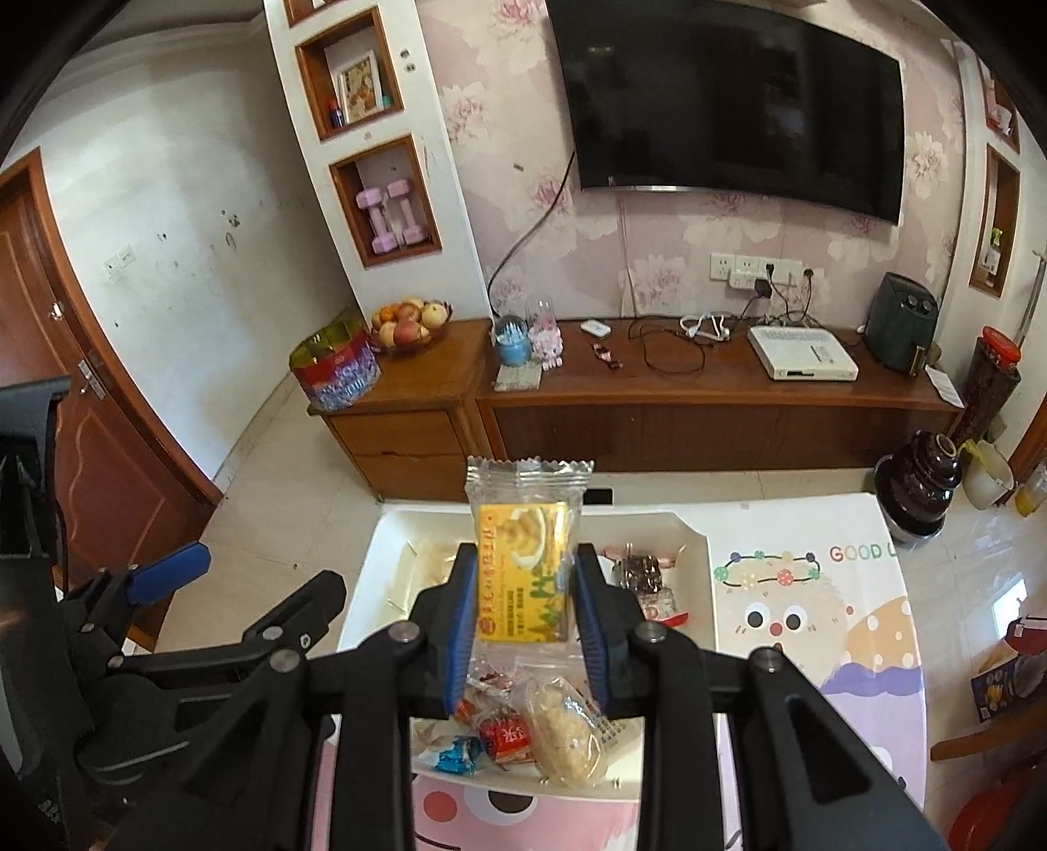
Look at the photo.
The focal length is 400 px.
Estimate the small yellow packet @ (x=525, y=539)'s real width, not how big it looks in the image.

Approx. 0.024 meters

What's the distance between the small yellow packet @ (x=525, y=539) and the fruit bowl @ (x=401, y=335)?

Approx. 1.043 meters

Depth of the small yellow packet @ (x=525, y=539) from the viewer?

Approx. 0.109 meters

